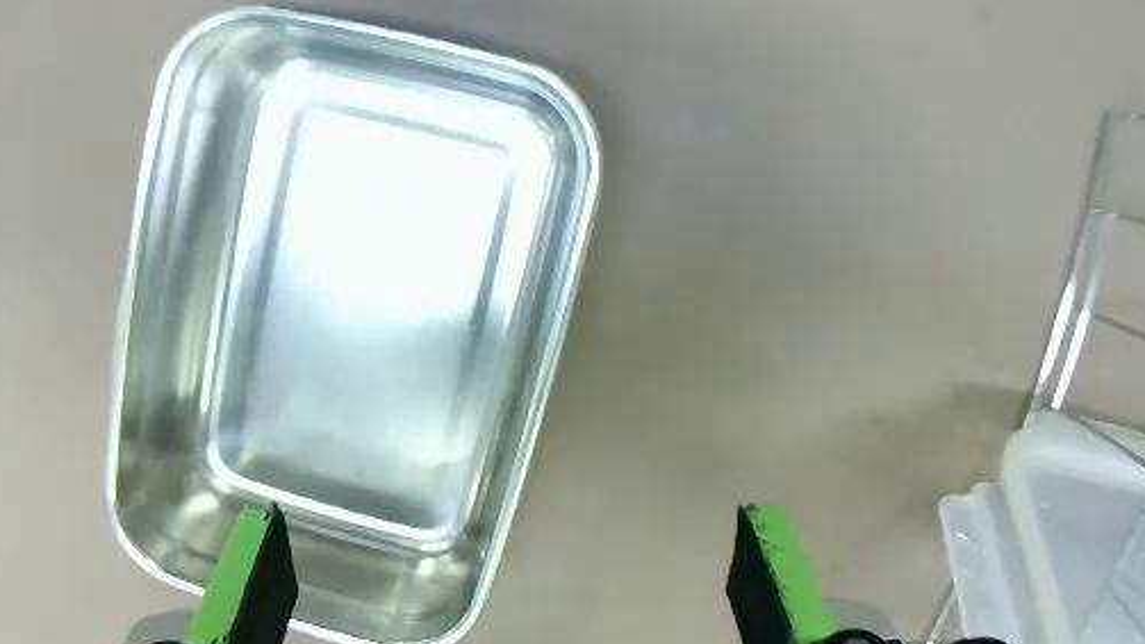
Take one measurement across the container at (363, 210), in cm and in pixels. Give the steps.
True size ≈ 13.7 cm
Opposite edges: (126, 279), (551, 379)
Apparent size = √((551 - 126)² + (379 - 279)²) = 437 px
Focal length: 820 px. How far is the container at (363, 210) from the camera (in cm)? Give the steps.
Depth = focal length · true size / apparent size = 820 · 13.7 / 437 = 25.7 cm
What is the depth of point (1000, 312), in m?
0.25
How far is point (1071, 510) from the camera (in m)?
0.26
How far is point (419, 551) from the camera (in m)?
0.29
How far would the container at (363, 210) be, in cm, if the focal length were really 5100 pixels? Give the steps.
Depth = focal length · true size / apparent size = 5100 · 13.7 / 437 = 159.9 cm
